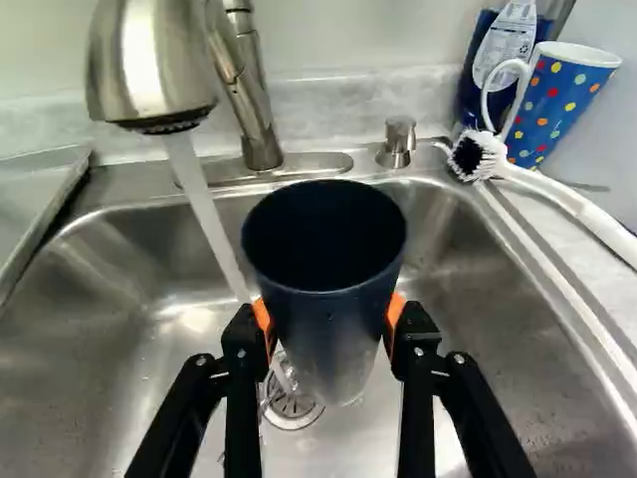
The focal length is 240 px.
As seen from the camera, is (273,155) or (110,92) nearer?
(110,92)

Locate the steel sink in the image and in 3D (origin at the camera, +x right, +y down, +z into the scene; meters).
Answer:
(130, 300), at (-0.312, 0.082, 0.371)

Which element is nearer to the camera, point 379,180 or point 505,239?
point 505,239

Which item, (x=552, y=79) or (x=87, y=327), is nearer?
(x=552, y=79)

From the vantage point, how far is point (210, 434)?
330 mm

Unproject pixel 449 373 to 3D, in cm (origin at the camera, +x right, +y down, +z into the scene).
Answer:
(5.9, 6.1, 11.5)

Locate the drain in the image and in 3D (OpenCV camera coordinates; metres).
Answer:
(294,406), at (-0.051, 0.238, 0.355)

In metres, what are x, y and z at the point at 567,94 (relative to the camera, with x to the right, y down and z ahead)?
(0.264, -0.171, 0.252)

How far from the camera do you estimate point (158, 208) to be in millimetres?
317

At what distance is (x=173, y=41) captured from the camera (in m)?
0.088

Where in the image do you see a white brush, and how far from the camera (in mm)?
(567, 198), 279 mm

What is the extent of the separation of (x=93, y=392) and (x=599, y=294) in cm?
59.0

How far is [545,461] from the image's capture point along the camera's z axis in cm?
22.5

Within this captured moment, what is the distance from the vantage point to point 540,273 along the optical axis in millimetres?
242

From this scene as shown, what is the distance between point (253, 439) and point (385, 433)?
1.065ft

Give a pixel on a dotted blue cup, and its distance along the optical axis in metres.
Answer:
(563, 100), 0.258 metres

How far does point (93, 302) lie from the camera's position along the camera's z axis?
12.27 inches

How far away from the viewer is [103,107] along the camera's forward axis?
0.084 meters

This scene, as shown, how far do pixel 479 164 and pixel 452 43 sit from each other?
0.211 meters

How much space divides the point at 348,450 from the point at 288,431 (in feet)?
0.288

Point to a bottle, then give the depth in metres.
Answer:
[504, 50], 0.296 metres

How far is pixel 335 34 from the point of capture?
32.7 centimetres

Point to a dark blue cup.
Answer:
(332, 324)
